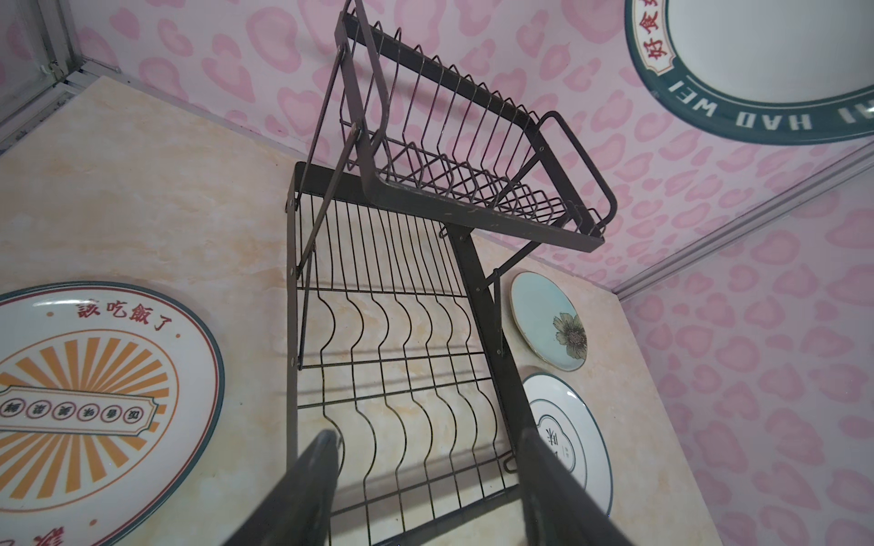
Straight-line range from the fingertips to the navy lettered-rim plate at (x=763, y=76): 29.0 cm.
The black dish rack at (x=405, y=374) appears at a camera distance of 40.0 cm.
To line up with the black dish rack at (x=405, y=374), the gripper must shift left.
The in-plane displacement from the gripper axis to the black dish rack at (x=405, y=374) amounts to 2.9 cm left and 20.5 cm down.
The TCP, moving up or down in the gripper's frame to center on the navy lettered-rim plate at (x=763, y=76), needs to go 10.5 cm up.
